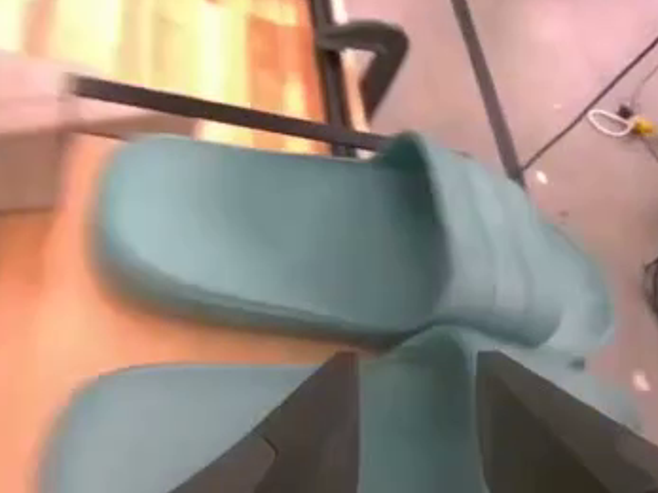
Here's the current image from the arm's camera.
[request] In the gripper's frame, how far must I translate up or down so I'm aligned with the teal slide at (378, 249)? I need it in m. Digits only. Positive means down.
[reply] 0.039
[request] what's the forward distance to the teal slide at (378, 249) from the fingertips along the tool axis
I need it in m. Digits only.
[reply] 0.178
